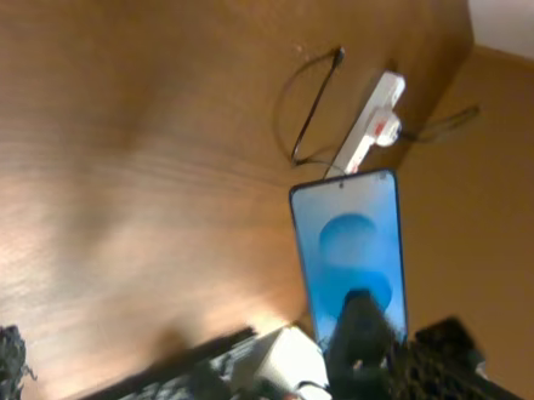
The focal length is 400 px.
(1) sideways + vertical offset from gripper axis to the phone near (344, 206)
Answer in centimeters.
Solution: It's 10.2 centimetres to the right and 5.5 centimetres down in the gripper's frame.
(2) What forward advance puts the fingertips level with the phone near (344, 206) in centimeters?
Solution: About 21.2 centimetres.
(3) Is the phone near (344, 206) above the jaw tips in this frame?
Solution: Yes.
